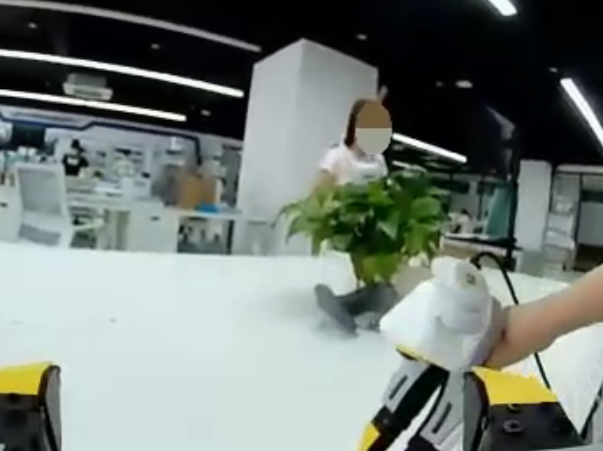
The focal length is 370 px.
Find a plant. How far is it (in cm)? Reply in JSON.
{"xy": [385, 221], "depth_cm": 69.5}
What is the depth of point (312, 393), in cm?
41.3
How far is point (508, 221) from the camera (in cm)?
153.4
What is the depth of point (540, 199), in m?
4.829
